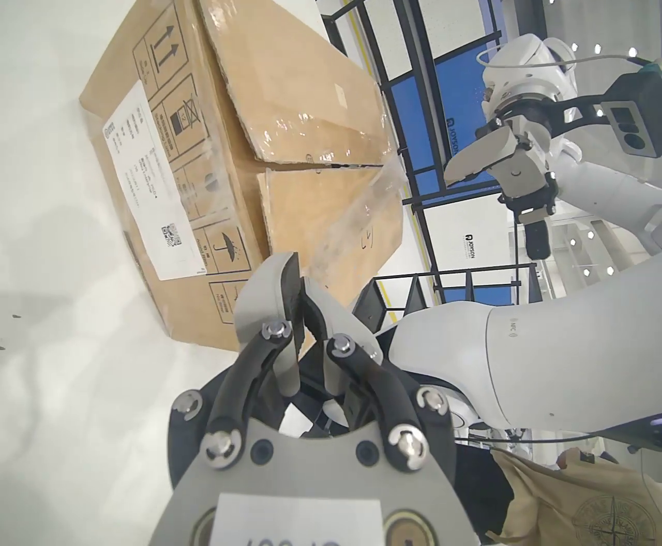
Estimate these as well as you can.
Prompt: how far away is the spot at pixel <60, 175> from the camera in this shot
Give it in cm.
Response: 17.9 centimeters

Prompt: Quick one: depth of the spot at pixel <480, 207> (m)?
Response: 2.901 meters

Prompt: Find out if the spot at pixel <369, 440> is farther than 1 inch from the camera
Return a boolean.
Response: true

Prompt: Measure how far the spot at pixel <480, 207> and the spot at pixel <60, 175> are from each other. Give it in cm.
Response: 355.6 centimeters

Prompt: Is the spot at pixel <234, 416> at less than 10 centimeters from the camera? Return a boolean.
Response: true

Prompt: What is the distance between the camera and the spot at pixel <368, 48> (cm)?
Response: 238.9 centimeters

